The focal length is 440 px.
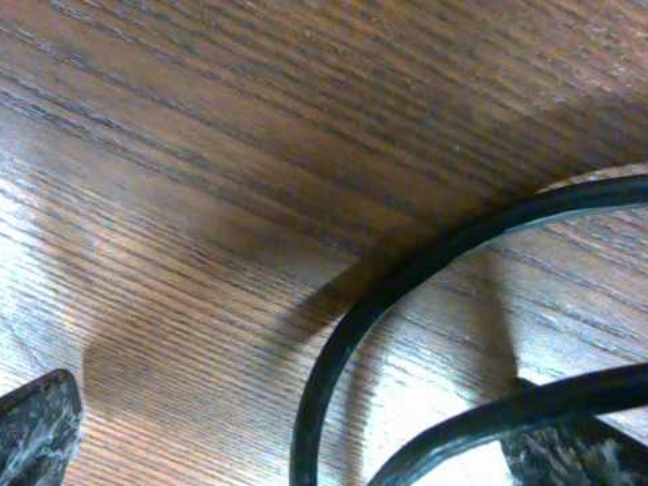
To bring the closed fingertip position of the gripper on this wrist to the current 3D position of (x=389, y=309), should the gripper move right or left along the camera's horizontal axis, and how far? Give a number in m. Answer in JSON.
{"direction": "right", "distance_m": 0.020}

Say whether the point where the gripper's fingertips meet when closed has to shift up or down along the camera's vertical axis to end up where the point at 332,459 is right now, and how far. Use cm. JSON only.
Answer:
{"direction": "down", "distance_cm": 1.8}

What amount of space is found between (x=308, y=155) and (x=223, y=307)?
36 mm

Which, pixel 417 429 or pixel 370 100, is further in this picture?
pixel 417 429

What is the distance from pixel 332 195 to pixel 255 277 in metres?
0.02

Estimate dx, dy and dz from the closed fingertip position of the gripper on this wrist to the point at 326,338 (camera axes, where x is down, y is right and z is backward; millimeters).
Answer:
(-14, 7, 1)

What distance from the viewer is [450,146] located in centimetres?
8.1

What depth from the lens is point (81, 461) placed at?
0.339ft

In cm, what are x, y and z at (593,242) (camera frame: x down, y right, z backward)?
(0.0, 5.2, -8.8)

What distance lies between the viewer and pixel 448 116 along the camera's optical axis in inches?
3.14

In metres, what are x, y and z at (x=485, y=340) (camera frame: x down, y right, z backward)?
(0.021, 0.034, -0.095)

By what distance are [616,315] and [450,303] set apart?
35 millimetres

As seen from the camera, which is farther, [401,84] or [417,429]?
[417,429]

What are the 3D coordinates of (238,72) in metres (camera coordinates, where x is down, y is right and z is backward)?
(-0.030, -0.015, -0.076)

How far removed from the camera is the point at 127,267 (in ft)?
0.29

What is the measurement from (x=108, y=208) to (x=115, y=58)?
28 millimetres

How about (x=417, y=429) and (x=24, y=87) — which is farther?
(x=417, y=429)

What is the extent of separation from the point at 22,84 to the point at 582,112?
0.10 m

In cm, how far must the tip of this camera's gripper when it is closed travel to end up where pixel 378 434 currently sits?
2.3

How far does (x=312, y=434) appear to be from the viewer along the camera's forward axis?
3.82 inches

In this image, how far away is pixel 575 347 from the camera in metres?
0.10

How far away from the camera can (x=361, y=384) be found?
0.10 meters

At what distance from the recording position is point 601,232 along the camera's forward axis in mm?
87

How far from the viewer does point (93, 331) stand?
0.09 meters
